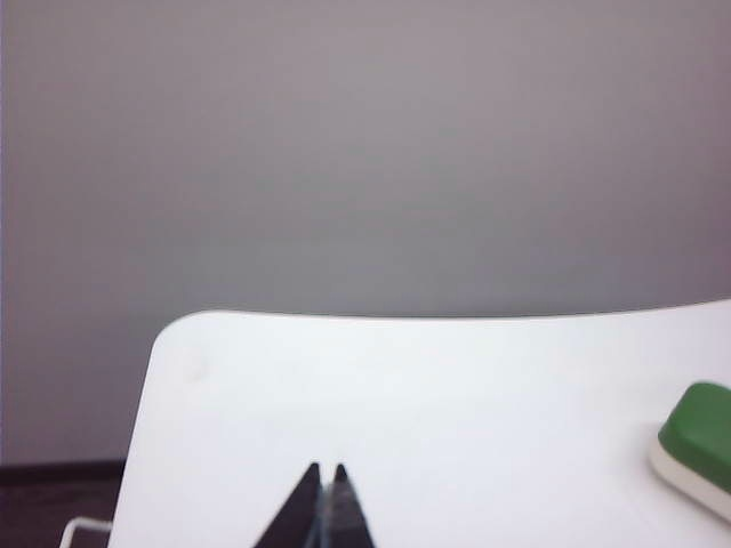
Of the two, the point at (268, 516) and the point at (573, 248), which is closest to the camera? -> the point at (268, 516)
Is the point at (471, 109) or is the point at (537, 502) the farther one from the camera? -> the point at (471, 109)
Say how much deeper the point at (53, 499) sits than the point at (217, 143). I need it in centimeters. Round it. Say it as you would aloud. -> thirty-four centimetres
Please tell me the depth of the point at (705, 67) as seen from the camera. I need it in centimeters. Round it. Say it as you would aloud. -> seventy-five centimetres
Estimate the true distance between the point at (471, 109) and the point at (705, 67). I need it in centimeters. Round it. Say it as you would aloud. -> thirty-five centimetres
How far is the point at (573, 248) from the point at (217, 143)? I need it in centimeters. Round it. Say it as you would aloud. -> sixty-one centimetres
